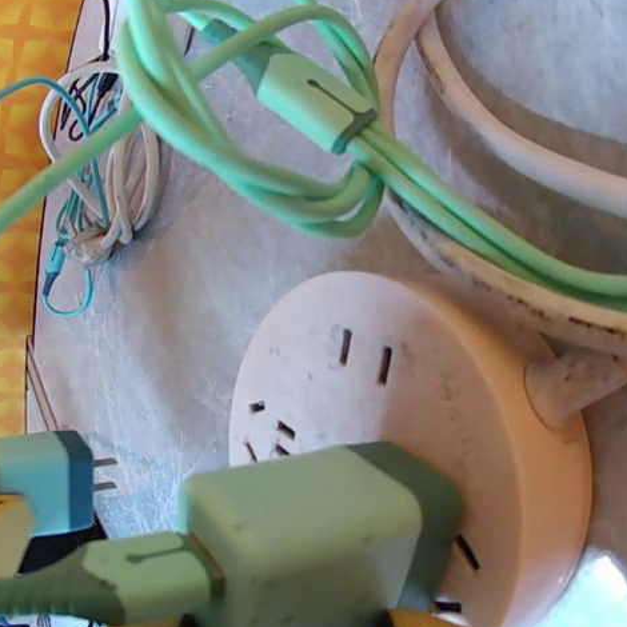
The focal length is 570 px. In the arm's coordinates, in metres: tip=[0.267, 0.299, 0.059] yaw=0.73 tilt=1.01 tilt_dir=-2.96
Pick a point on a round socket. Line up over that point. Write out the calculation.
Round socket: at (335, 392)
Spot straight below the gripper: (300, 613)
Offset right in the image ≈ -0.024 m (as if seen from straight overhead; perspective puts the point's pixel right of the landing spot)
Offset up in the image ≈ 0.035 m
Image right, in the arm's axes = (cos(yaw), sin(yaw)) = (cos(0.73), sin(0.73)) = (0.745, 0.667)
Image up, in the arm's axes = (-sin(yaw), cos(yaw)) = (-0.667, 0.745)
Move = offset right × image right + offset up × image up = -0.024 × (0.745, 0.667) + 0.035 × (-0.667, 0.745) = (-0.041, 0.010) m
New position = tip + move = (0.267, 0.299) + (-0.041, 0.010) = (0.226, 0.309) m
Length of the move = √((-0.041)² + 0.010²) = 0.042 m
Lined up before moving (within 0.02 m)? 0.042 ≥ 0.02, so no
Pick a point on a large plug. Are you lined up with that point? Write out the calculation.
Large plug: at (311, 551)
Spot straight below the gripper: (300, 613)
Offset right in the image ≈ 0.011 m
Offset up in the image ≈ 0.018 m
Image right, in the arm's axes = (cos(yaw), sin(yaw)) = (cos(0.73), sin(0.73)) = (0.745, 0.667)
Image up, in the arm's axes = (-sin(yaw), cos(yaw)) = (-0.667, 0.745)
Move = offset right × image right + offset up × image up = 0.011 × (0.745, 0.667) + 0.018 × (-0.667, 0.745) = (-0.004, 0.021) m
New position = tip + move = (0.267, 0.299) + (-0.004, 0.021) = (0.263, 0.320) m
Length of the move = √((-0.004)² + 0.021²) = 0.021 m
Lined up (within 0.02 m)? 0.021 ≥ 0.02, so no
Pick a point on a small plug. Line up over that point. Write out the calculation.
Small plug: at (44, 480)
Spot straight below the gripper: (300, 613)
Offset right in the image ≈ -0.167 m
Offset up in the image ≈ -0.016 m (as if seen from straight overhead; perspective puts the point's pixel above the landing spot)
Image right, in the arm's axes = (cos(yaw), sin(yaw)) = (cos(0.73), sin(0.73)) = (0.745, 0.667)
Image up, in the arm's axes = (-sin(yaw), cos(yaw)) = (-0.667, 0.745)
Move = offset right × image right + offset up × image up = -0.167 × (0.745, 0.667) + (-0.016) × (-0.667, 0.745) = (-0.114, -0.123) m
New position = tip + move = (0.267, 0.299) + (-0.114, -0.123) = (0.153, 0.176) m
Length of the move = √((-0.114)² + (-0.123)²) = 0.168 m
Lined up before moving (within 0.02 m)? 0.168 ≥ 0.02, so no
